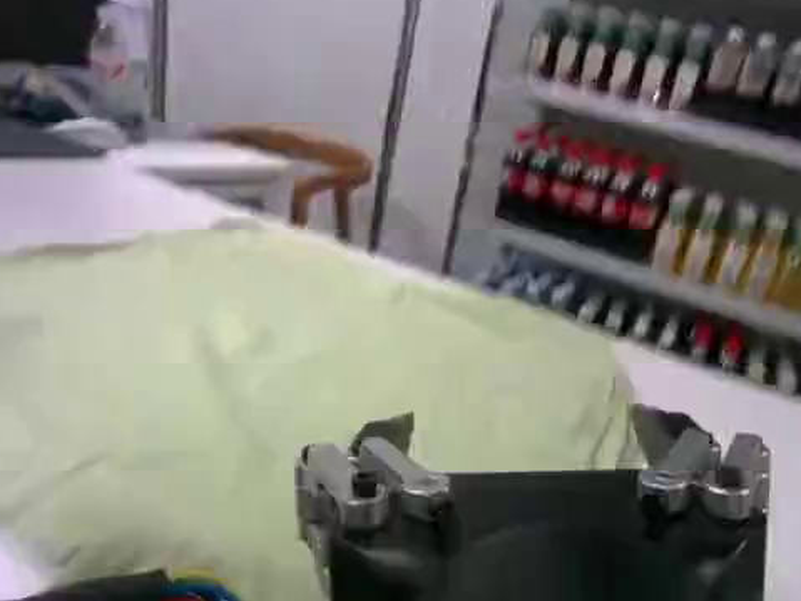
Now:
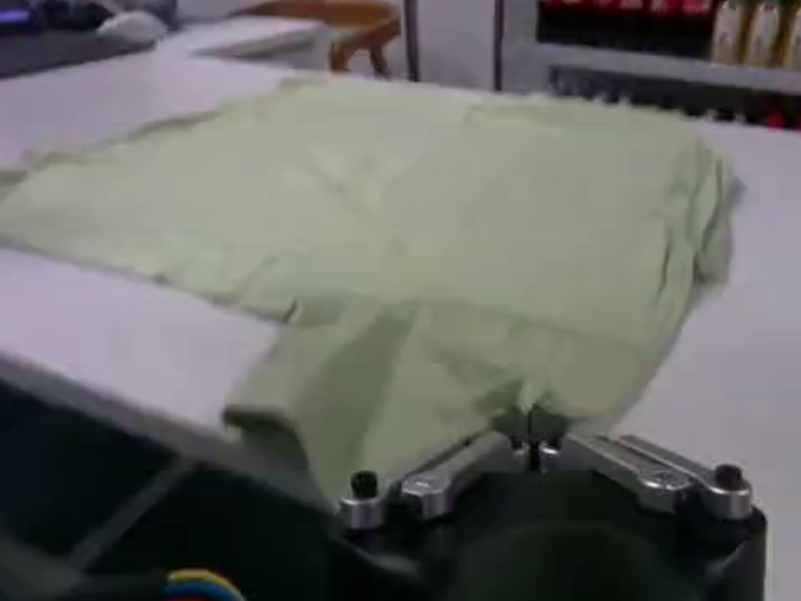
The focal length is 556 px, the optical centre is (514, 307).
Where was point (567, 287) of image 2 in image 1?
hidden
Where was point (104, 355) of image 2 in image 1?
out of view
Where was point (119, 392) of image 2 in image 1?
out of view
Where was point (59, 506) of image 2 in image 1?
out of view
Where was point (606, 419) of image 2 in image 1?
out of view
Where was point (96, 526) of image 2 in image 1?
out of view
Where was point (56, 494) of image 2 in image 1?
out of view
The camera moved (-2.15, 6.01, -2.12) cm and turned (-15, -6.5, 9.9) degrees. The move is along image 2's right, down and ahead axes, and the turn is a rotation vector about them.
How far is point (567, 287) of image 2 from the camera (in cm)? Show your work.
Same point in image 1: hidden, so can't triangulate
Depth by eye ≈ 34.3 cm
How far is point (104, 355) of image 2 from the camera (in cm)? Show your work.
Same point in image 1: out of view, so can't triangulate
Depth by eye ≈ 28.1 cm
